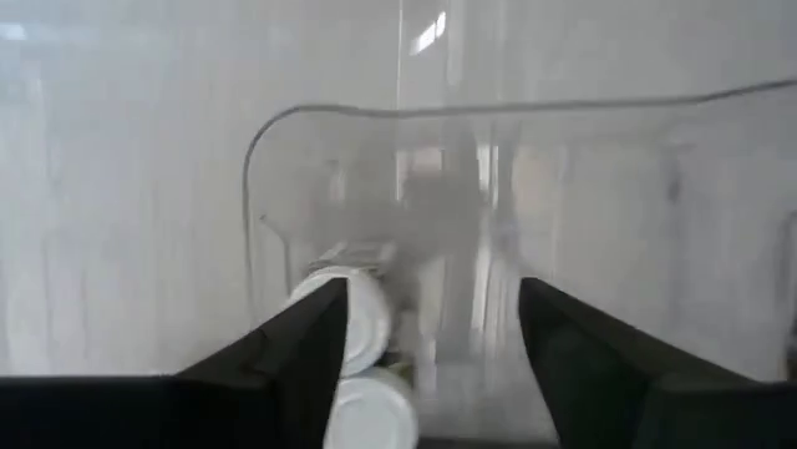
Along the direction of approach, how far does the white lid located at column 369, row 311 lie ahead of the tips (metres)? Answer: It's 0.057 metres.
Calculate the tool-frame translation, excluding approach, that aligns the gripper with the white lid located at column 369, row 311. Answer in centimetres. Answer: Move the gripper 2.4 centimetres to the left and 3.9 centimetres down.
